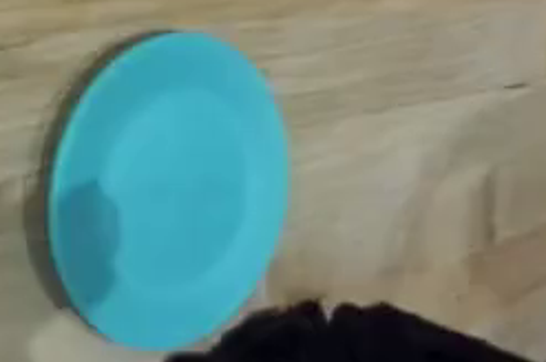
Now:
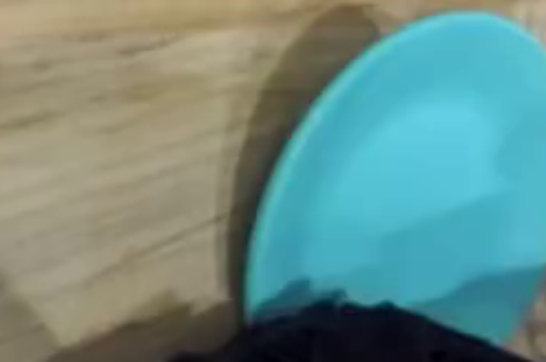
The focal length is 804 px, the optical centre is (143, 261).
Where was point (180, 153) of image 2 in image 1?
[44, 114]
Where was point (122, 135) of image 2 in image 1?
out of view
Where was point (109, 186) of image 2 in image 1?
out of view
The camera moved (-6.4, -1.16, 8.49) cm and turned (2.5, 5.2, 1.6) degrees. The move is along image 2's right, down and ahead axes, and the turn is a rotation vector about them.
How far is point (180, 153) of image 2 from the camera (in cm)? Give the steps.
In image 1: (44, 114)
Lens distortion: small
Corrected for the turn = (44, 114) rotated by (-2.5, -5.2, -1.6) degrees = (-34, 152)
Parallax in x = -34 − 180 = -214 px
Pixels from centre = -34 − 143 = -177 px
Depth = (focal length × move right − pixels from centre × move ahead) / parallax = (804 × (-6.4) − (-177) × 8.49) / (-214) = (-5145.6 − (-1502.73)) / (-214) = -3642.87 / (-214) = 17.0 cm
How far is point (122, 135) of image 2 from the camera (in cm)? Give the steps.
In image 1: out of view, so can't triangulate
Estimated depth ≈ 15.8 cm
